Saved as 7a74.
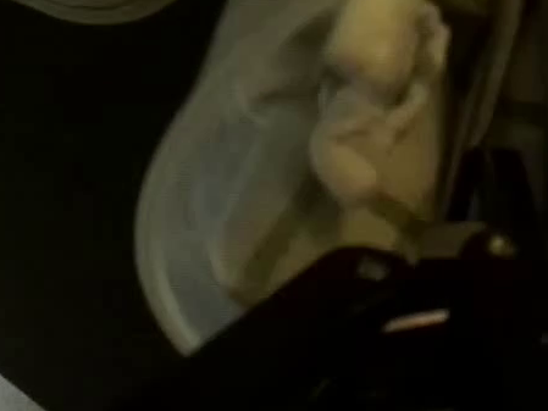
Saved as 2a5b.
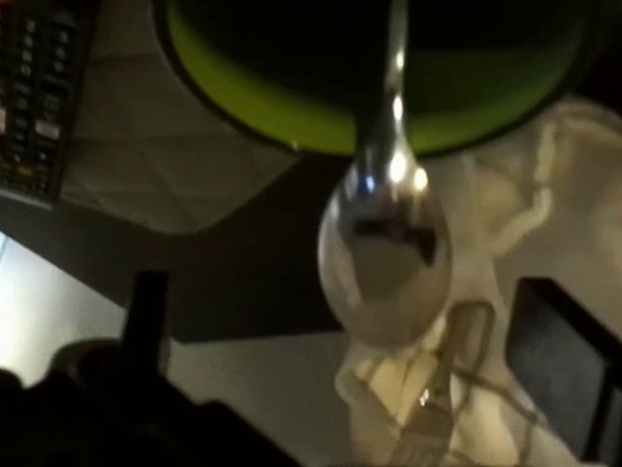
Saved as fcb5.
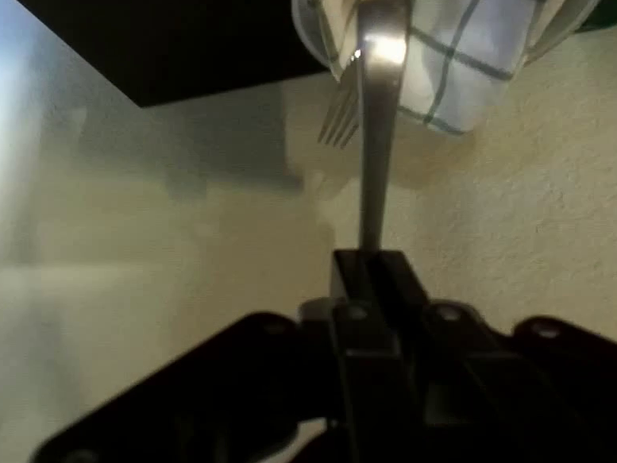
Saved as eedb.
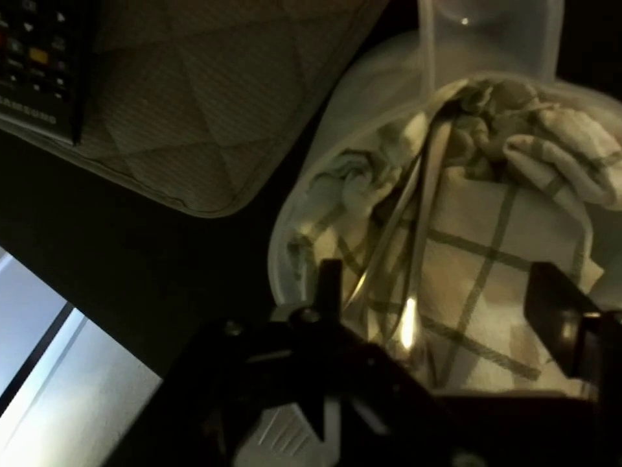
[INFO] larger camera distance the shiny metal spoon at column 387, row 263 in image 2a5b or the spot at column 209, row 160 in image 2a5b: spot at column 209, row 160 in image 2a5b
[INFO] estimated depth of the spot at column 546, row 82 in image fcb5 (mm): 467
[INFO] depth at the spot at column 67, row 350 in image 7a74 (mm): 356
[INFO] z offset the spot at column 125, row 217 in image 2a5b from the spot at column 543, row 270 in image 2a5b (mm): 192
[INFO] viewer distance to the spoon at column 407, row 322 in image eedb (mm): 201
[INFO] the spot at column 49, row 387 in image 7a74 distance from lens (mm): 375
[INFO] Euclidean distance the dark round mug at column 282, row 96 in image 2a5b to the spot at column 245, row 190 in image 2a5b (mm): 228
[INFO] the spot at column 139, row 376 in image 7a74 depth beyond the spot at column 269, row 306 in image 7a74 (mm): 249
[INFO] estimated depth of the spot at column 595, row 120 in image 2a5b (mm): 329
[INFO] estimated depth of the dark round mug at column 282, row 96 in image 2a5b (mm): 193
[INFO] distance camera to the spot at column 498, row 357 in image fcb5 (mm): 112
